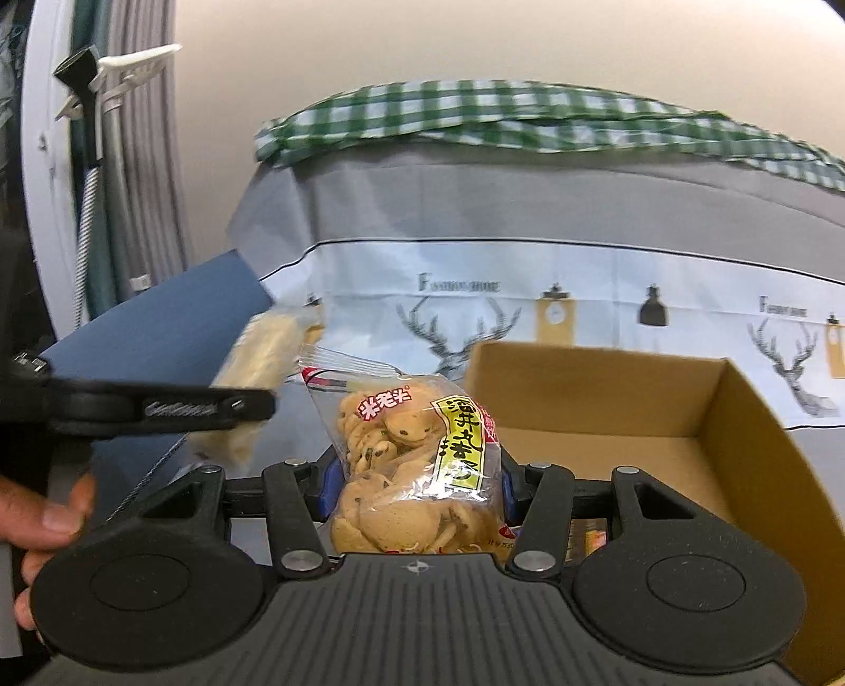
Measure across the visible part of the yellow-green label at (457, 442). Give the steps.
Actual size ≈ 1.3 cm
Edges: (439, 443), (484, 442)
Size in pixels = sqrt((484 - 439)^2 + (443 - 442)^2) = 45 px
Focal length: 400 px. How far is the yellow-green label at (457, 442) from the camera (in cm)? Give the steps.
Distance = focal length * actual size / size in pixels = 400 * 1.3 / 45 = 11.6 cm
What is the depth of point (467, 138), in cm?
54.3
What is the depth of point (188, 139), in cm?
79.7
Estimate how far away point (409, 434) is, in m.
0.116
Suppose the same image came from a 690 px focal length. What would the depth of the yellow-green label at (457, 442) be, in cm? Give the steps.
Distance = focal length * actual size / size in pixels = 690 * 1.3 / 45 = 19.9 cm
